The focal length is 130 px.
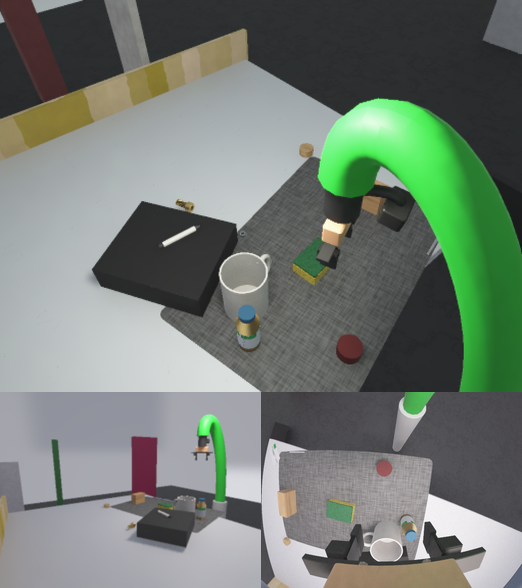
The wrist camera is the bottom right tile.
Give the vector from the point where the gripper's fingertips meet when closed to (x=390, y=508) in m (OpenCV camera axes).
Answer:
(-0.004, 0.023, 0.317)

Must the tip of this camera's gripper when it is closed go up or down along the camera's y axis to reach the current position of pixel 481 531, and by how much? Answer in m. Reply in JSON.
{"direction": "down", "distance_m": 0.147}

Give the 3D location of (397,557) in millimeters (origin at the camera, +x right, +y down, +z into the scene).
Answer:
(19, 198, 338)

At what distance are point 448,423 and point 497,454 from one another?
857 mm

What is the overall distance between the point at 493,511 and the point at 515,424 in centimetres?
152.7

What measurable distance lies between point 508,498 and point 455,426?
4.606ft

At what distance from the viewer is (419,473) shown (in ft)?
1.327

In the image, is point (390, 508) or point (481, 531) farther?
point (481, 531)

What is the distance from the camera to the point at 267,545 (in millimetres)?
467

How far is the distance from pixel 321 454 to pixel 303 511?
239 millimetres

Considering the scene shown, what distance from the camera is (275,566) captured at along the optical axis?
0.500m

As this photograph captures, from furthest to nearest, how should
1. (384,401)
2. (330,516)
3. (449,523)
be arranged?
(384,401)
(449,523)
(330,516)

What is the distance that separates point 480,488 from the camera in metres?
1.368

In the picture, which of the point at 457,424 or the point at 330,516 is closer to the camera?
the point at 330,516

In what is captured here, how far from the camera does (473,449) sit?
1277 millimetres

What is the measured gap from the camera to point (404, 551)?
417mm

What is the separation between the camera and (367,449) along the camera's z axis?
1273 mm

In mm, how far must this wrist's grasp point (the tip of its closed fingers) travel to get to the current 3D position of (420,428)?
1364

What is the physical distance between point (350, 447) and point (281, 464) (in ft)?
3.100

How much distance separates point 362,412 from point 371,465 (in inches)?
44.66

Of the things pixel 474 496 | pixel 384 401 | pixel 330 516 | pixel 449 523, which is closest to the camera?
pixel 330 516

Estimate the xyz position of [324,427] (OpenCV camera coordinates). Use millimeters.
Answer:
(-768, -716, 1212)

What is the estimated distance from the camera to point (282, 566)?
0.496 meters

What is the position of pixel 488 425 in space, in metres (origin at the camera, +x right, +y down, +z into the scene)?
(1.291, -0.860, 1.213)

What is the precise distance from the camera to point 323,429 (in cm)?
121.6

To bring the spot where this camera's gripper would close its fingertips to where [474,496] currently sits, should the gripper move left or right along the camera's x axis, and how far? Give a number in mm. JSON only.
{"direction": "right", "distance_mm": 1044}

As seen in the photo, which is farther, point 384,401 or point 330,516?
point 384,401
